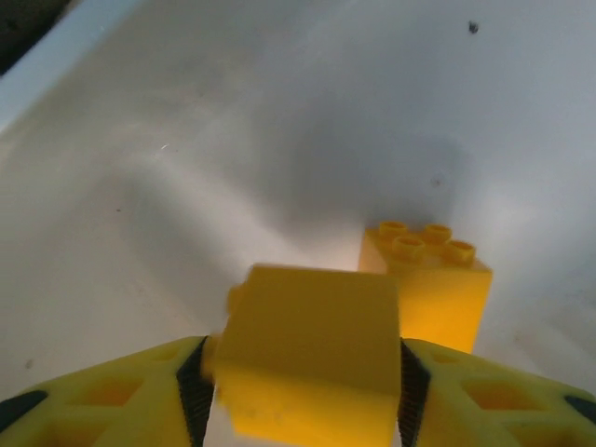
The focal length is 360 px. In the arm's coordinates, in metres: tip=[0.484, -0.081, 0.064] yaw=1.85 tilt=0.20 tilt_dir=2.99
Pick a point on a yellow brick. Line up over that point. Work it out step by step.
Yellow brick: pixel (312, 345)
Spot straight below the gripper: (302, 356)
Gap right in the picture: about 0.001 m
Gap up in the picture: about 0.010 m
Picture right, in the arm's axes = (cos(yaw), sin(yaw)) = (cos(1.85), sin(1.85)) = (-0.276, 0.961)
Picture up, in the arm's axes = (-sin(yaw), cos(yaw)) = (-0.961, -0.276)
Move = gap right * picture right + gap up * picture up = 0.001 * (-0.276, 0.961) + 0.010 * (-0.961, -0.276) = (-0.010, -0.002) m
New position = tip + move = (0.484, -0.081) + (-0.010, -0.002) = (0.474, -0.083) m
Distance to move = sqrt((-0.010)^2 + (-0.002)^2) = 0.010 m
Lined up already (within 0.02 m)? 0.010 < 0.02, so yes
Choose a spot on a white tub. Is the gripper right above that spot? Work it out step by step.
White tub: pixel (186, 140)
Spot straight below the gripper: (302, 356)
Gap right in the picture: about -0.035 m
Gap up in the picture: about 0.052 m
Picture right, in the arm's axes = (cos(yaw), sin(yaw)) = (cos(1.85), sin(1.85)) = (-0.276, 0.961)
Picture up, in the arm's axes = (-sin(yaw), cos(yaw)) = (-0.961, -0.276)
Move = gap right * picture right + gap up * picture up = -0.035 * (-0.276, 0.961) + 0.052 * (-0.961, -0.276) = (-0.040, -0.048) m
New position = tip + move = (0.484, -0.081) + (-0.040, -0.048) = (0.444, -0.129) m
Distance to move = sqrt((-0.040)^2 + (-0.048)^2) = 0.062 m
Lined up (within 0.02 m)? 0.062 >= 0.02, so no
